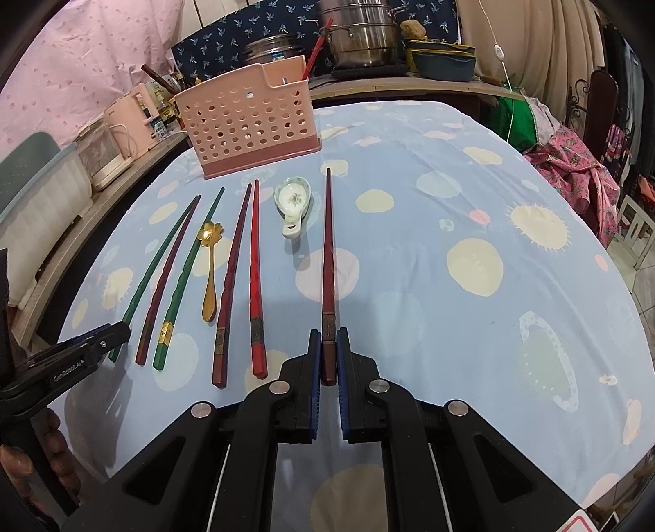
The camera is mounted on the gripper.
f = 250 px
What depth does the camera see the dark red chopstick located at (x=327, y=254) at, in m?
0.188 meters

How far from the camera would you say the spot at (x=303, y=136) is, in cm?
30.9 centimeters

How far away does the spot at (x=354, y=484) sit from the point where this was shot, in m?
0.090 meters

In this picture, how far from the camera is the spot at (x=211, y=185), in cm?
32.2 centimeters

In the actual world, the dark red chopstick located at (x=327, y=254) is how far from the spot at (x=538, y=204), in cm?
22.1 centimeters

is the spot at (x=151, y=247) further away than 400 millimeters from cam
No

